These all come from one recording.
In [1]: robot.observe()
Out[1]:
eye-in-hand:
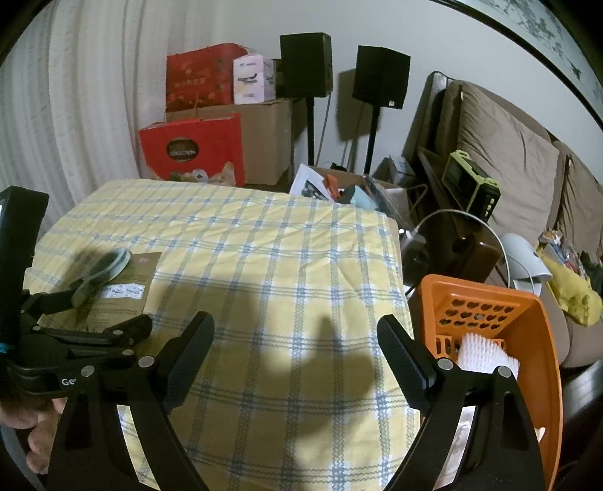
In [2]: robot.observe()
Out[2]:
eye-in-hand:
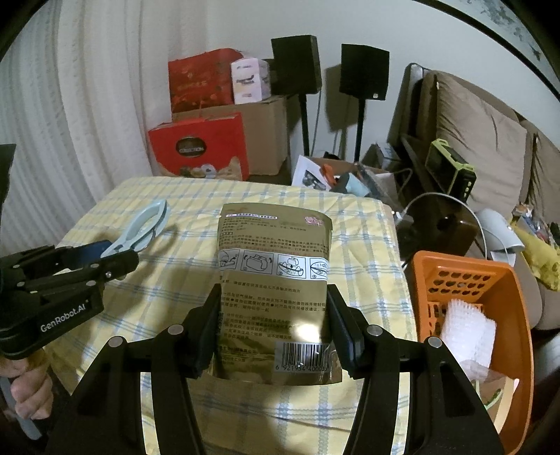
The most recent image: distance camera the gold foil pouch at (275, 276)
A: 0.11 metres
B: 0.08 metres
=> A
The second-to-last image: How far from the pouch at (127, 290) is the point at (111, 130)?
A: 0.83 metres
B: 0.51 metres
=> B
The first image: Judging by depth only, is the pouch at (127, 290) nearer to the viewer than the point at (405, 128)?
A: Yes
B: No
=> A
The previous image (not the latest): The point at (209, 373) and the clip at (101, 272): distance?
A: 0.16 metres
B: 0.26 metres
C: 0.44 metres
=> A
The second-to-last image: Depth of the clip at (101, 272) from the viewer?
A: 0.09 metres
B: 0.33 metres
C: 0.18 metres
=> C
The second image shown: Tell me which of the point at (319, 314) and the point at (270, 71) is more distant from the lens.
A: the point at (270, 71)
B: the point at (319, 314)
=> A
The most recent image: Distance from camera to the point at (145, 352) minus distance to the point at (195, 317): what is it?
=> -0.02 metres
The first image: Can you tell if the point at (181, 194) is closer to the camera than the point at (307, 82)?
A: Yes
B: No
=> A
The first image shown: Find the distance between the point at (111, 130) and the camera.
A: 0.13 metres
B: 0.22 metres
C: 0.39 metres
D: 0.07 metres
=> C
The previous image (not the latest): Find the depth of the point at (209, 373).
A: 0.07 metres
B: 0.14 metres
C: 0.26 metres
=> B
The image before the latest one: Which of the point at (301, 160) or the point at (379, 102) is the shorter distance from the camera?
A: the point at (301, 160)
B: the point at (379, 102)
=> B
